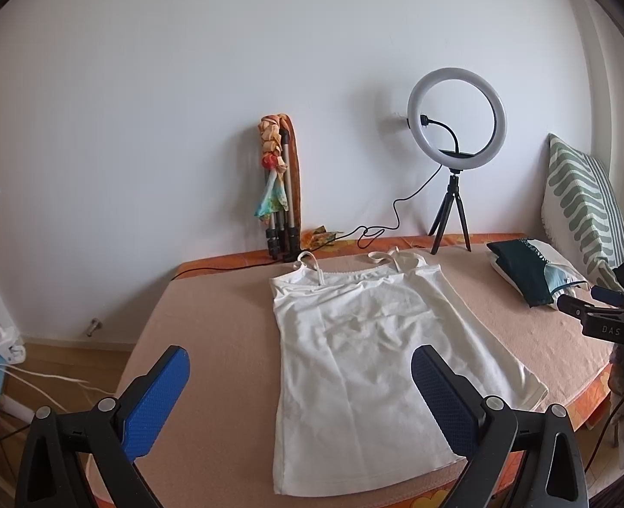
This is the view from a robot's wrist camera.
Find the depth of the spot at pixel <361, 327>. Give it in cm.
Around 39.0 cm

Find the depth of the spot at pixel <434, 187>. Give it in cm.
Around 66.4 cm

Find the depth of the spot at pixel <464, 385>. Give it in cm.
Around 7.2 cm

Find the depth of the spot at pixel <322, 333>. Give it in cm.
Around 38.5 cm

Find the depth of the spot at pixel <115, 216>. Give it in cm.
Around 58.1 cm

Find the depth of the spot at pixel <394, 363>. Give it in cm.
Around 32.0 cm

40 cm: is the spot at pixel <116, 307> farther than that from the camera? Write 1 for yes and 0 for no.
1

